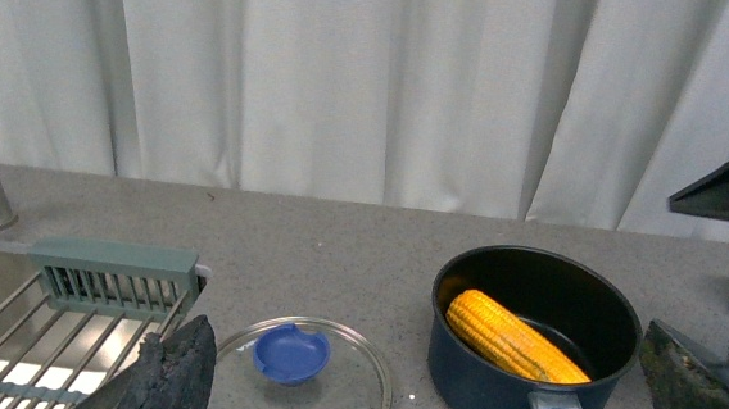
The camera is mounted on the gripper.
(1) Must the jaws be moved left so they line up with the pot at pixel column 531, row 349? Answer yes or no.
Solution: no
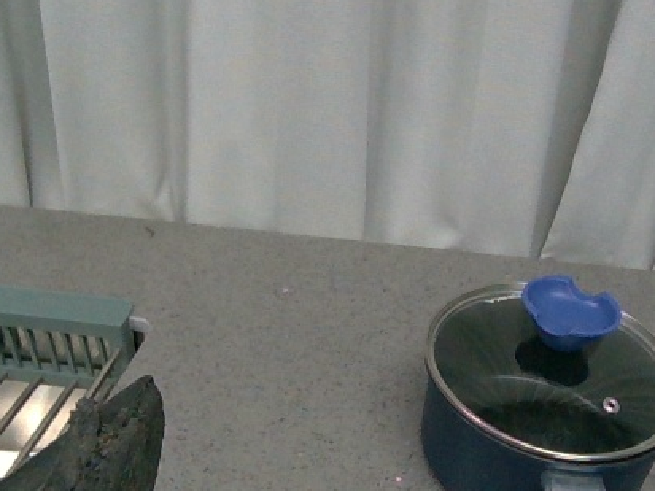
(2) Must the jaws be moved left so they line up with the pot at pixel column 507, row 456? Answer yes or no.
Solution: no
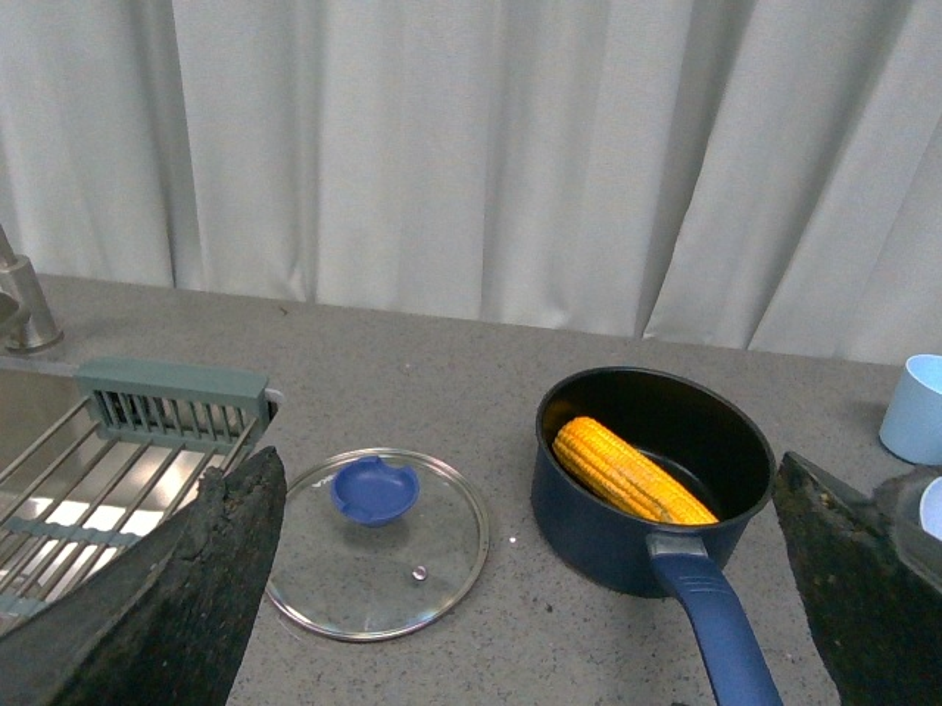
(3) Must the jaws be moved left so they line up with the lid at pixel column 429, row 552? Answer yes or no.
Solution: yes
